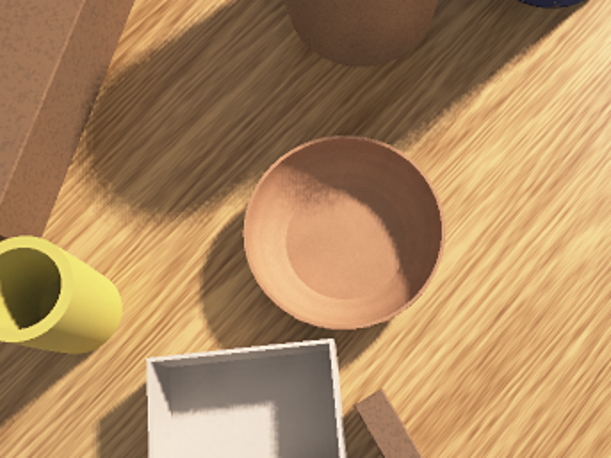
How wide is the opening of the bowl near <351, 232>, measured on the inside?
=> 8.0 centimeters
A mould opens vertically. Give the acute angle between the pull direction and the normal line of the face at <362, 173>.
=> 32°
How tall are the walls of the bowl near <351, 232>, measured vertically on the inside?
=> 1.8 centimeters
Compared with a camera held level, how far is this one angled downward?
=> 73°
